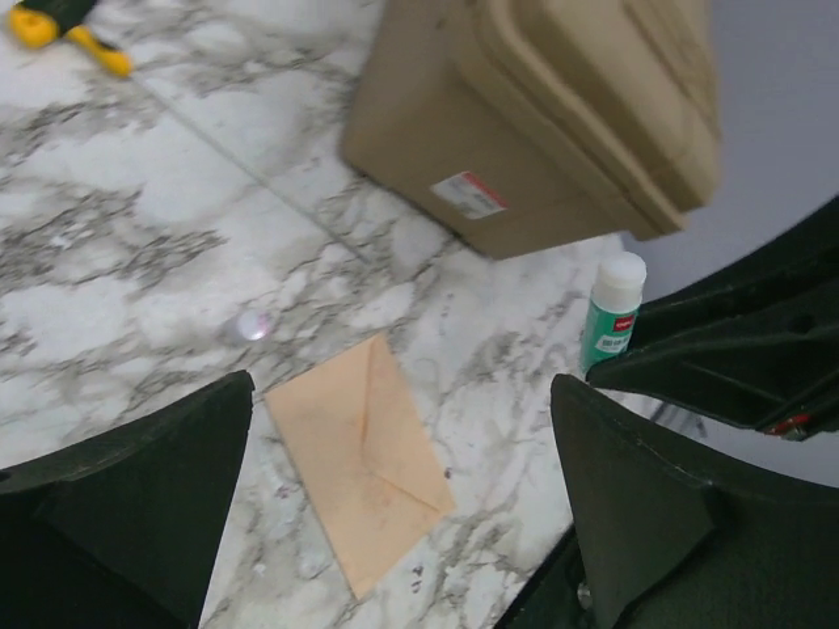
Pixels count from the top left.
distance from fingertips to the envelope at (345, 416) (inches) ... 9.4
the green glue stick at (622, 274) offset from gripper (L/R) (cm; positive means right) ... +7.8
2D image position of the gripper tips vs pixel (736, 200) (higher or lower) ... lower
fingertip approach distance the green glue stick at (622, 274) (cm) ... 5.1
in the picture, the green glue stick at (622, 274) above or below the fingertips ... above
